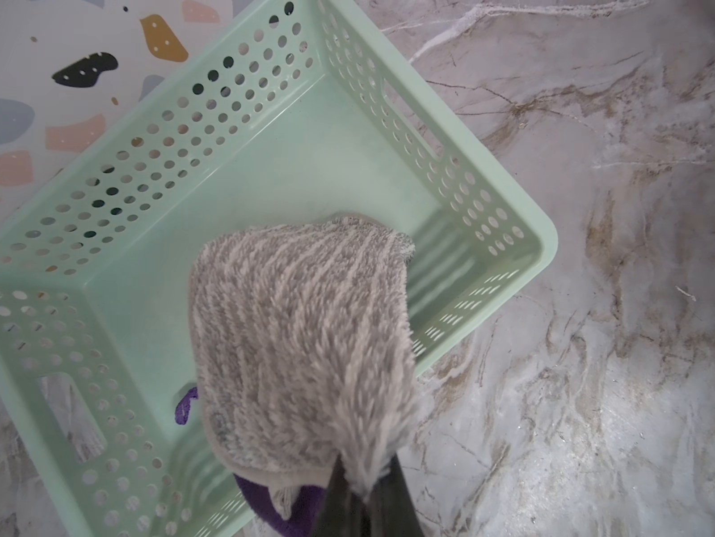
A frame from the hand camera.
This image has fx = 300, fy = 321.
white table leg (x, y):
not visible
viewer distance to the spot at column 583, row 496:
21.8 cm
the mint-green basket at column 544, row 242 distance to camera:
16.8 cm
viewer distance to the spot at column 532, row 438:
22.8 cm
